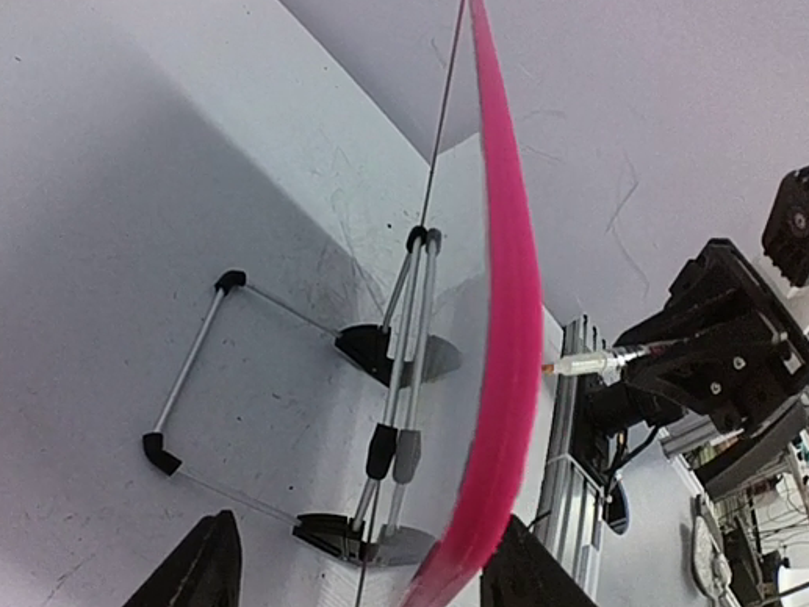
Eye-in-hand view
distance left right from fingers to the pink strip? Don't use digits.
right: fifteen millimetres
